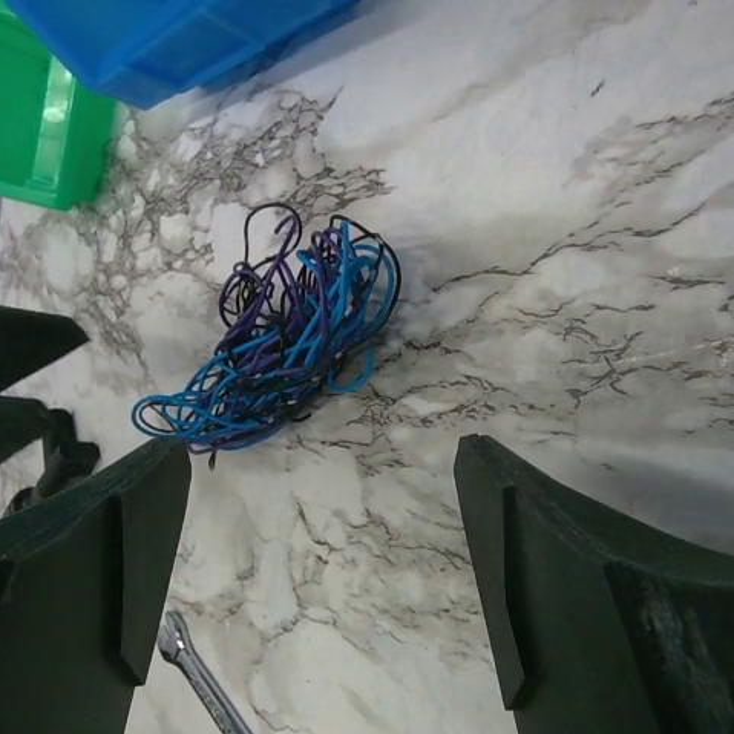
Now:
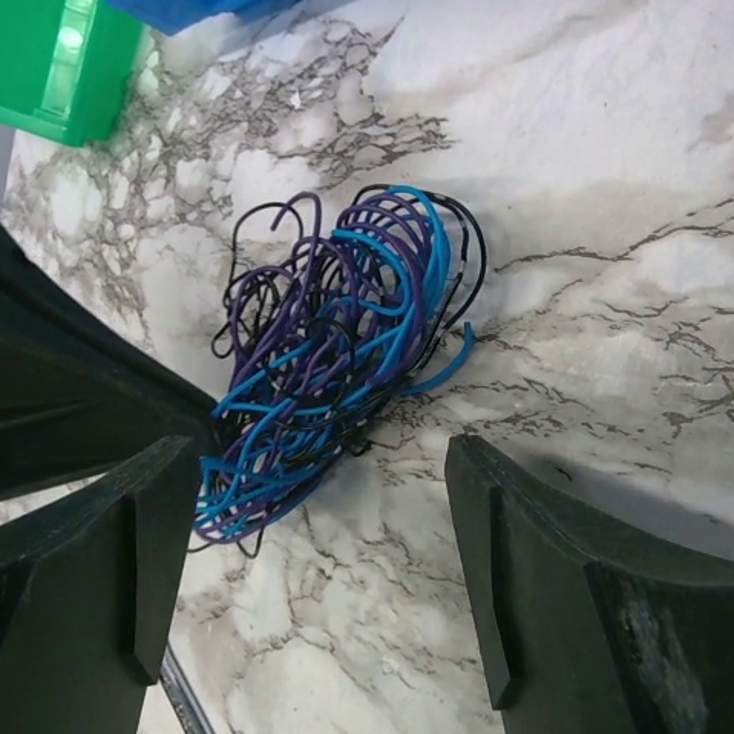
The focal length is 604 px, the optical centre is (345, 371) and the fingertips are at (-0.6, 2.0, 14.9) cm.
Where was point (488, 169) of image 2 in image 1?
[419, 208]
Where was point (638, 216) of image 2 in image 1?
[534, 239]
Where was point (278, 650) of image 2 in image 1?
[288, 632]
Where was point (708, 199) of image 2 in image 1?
[581, 223]
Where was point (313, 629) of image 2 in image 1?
[316, 608]
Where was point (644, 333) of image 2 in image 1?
[547, 329]
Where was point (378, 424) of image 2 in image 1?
[352, 426]
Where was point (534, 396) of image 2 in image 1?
[472, 388]
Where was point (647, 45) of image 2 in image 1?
[527, 106]
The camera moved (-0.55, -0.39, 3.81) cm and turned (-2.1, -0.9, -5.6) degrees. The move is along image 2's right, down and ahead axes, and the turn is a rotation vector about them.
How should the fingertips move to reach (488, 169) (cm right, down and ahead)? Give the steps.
Same point in image 1: (419, 208)
Lens distortion: small
Corrected for the turn = (419, 208) rotated by (2.1, 0.9, 5.6) degrees = (446, 192)
Disparity in x = 446 − 488 = -42 px
Pixels from centre = 446 − 345 = 101 px
Depth = (focal length × move right − pixels from centre × move ahead) ÷ disparity = (604 × (-0.55) − 101 × 3.81) ÷ (-42) = (-332.2 − 384.81) ÷ (-42) = -717.01 ÷ (-42) = 17.1 cm
Right of the camera = (x − centre x) × depth ÷ focal length = (488 − 345) × 17.1 ÷ 604 = 4.0 cm
Down from the camera = (y − centre y) × depth ÷ focal length = (169 − 371) × 17.1 ÷ 604 = -5.7 cm
From the fingertips = (right, down, depth) − fingertips = (4.0, -5.7, 17.1) − (-0.6, 2.0, 14.9) = (4.6, -7.7, 2.2) cm
Would closing now pinch that exact spot? no
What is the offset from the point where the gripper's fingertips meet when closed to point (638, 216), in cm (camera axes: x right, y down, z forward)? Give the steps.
Same point in image 1: (534, 239)
Lens distortion: small
Corrected for the turn = (534, 239) rotated by (2.1, 0.9, 5.6) degrees = (559, 235)
Disparity in x = 559 − 638 = -79 px
Pixels from centre = 559 − 345 = 214 px
Depth = (focal length × move right − pixels from centre × move ahead) ÷ disparity = (604 × (-0.55) − 214 × 3.81) ÷ (-79) = (-332.2 − 815.34) ÷ (-79) = -1147.54 ÷ (-79) = 14.5 cm
Right of the camera = (x − centre x) × depth ÷ focal length = (638 − 345) × 14.5 ÷ 604 = 7.0 cm
Down from the camera = (y − centre y) × depth ÷ focal length = (216 − 371) × 14.5 ÷ 604 = -3.7 cm
From the fingertips = (right, down, depth) − fingertips = (7.0, -3.7, 14.5) − (-0.6, 2.0, 14.9) = (7.6, -5.7, -0.4) cm
Would closing now pinch that exact spot? no
